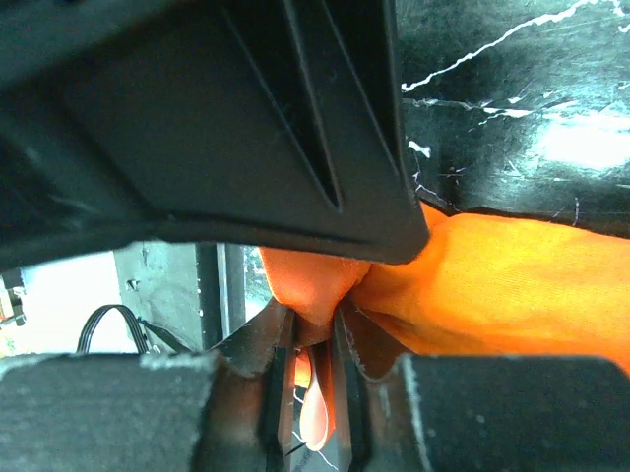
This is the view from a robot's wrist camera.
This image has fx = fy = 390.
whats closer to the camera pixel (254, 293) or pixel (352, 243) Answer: pixel (352, 243)
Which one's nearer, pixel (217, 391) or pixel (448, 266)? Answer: pixel (217, 391)
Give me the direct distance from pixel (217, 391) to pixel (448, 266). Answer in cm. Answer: around 9.0 centimetres
